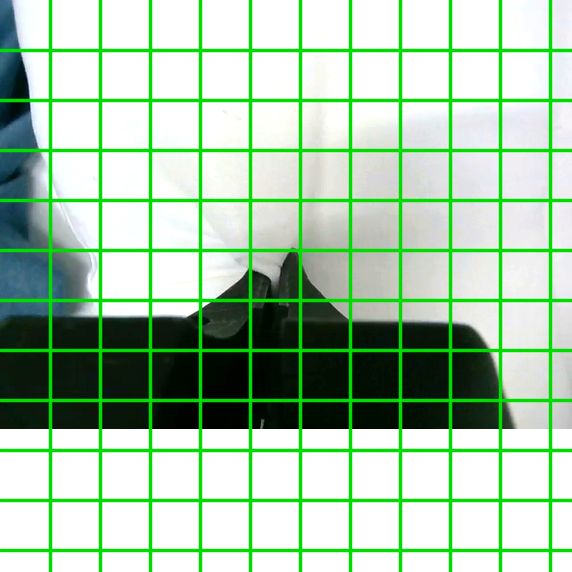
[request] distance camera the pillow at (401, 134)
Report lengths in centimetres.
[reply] 22.3 cm
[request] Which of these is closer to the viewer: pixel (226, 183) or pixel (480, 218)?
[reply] pixel (226, 183)
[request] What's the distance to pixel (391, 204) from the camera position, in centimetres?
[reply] 22.9 cm
